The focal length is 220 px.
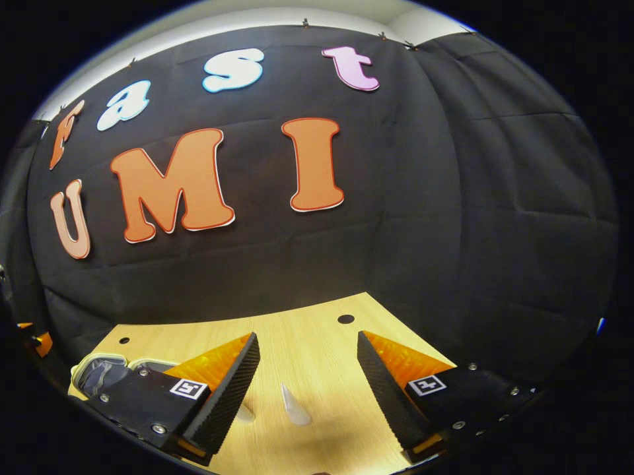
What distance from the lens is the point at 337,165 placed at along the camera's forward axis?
0.61 metres

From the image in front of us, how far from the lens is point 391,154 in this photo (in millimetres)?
671

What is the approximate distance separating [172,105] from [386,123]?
699 millimetres

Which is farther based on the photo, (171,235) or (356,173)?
(356,173)

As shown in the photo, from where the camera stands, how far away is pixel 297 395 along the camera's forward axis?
0.33m

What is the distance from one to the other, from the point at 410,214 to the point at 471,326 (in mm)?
576

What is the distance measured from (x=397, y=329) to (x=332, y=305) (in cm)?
27.3

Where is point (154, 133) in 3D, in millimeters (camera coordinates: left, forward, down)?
(441, 384, -337)

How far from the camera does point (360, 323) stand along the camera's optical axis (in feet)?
1.98

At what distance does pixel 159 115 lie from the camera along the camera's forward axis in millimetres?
371

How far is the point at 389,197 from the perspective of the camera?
730mm

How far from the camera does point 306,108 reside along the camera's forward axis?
0.52 meters

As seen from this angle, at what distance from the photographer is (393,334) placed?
1.693 ft

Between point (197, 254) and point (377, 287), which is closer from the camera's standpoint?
point (197, 254)

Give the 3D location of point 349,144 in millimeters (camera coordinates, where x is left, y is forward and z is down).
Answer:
(-105, 601, -333)

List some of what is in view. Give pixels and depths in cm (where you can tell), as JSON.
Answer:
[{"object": "small bottle", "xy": [243, 414]}, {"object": "white pointed tube", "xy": [294, 406]}, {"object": "suitcase", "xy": [99, 371]}, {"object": "table", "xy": [301, 342], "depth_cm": 53.5}]

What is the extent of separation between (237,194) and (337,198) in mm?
298

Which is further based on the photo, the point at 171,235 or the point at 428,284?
the point at 428,284
